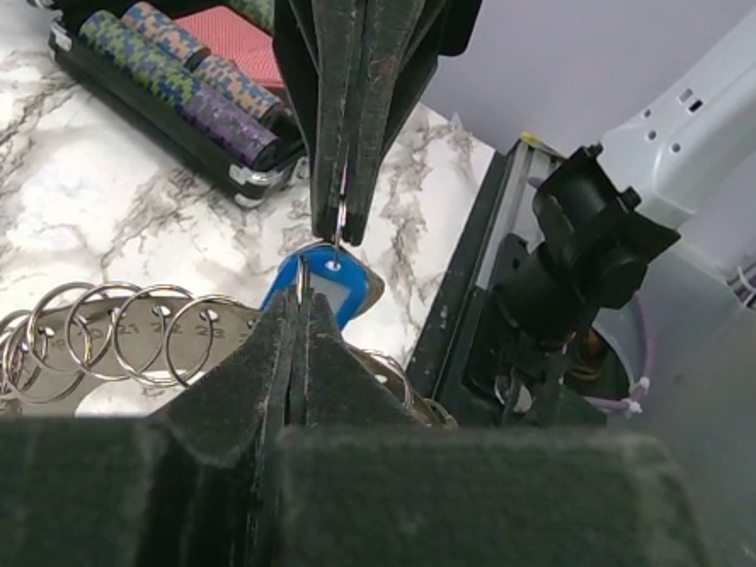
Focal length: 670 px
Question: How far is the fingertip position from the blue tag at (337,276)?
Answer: 0.6 inches

